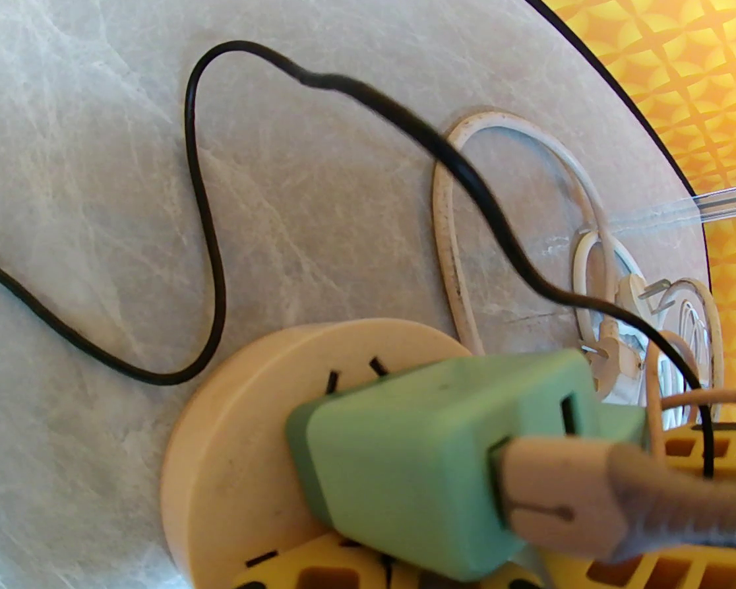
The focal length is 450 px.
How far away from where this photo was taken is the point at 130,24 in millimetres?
98

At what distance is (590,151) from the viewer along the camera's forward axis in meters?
0.257

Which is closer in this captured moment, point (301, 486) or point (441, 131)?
point (301, 486)

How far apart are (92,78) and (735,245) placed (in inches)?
30.55

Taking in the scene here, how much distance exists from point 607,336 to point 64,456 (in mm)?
226

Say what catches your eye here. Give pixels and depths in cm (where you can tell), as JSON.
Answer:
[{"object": "round beige socket", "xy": [243, 426], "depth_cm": 8.0}, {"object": "beige USB cable", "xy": [586, 498]}]

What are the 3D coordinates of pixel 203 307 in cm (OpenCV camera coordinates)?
(-4.2, 0.3, 10.7)

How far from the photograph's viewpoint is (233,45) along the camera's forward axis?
118mm

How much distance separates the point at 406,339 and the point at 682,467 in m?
0.079

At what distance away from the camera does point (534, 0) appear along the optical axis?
0.891 ft

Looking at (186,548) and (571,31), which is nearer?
(186,548)

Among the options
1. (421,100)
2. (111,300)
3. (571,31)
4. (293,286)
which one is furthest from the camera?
(571,31)

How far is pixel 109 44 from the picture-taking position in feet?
0.309

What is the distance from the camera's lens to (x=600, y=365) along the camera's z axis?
7.41 inches

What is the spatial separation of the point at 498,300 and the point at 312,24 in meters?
0.130

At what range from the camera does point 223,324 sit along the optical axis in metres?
0.108

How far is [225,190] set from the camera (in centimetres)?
11.3

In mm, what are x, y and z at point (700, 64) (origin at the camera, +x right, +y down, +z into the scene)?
(330, -233, 290)
